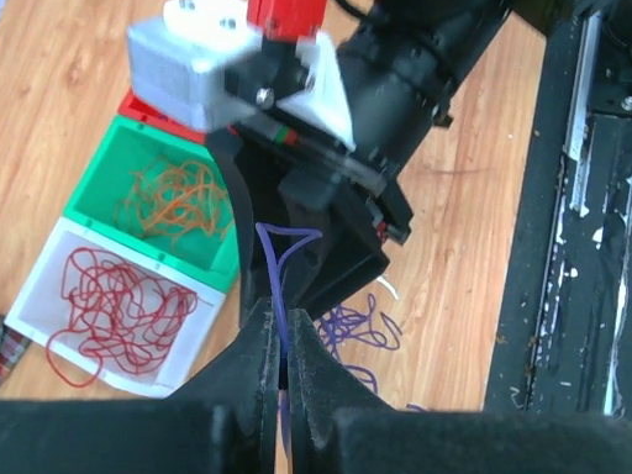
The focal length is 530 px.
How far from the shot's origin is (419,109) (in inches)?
9.33

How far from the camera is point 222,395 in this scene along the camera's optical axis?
0.081 metres

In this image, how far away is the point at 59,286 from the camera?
20.48 inches

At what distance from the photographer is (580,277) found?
0.521 meters

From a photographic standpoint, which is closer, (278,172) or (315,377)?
(315,377)

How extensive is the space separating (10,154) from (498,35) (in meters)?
0.600

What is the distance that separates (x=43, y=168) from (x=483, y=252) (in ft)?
1.710

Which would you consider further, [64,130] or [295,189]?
[64,130]

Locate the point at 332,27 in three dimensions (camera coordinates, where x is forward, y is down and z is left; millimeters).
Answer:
(633, -246, -18)

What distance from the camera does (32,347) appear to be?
0.580 meters

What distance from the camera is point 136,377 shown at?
0.500 meters

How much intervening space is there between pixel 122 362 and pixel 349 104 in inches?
15.91

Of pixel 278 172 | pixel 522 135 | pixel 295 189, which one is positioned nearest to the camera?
pixel 295 189

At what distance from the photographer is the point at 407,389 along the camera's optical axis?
0.515m

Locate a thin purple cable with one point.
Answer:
(277,270)

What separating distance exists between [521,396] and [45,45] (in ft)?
2.325

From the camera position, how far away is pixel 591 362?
1.637ft

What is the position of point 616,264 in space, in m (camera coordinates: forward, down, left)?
(0.517, 0.027, -0.284)
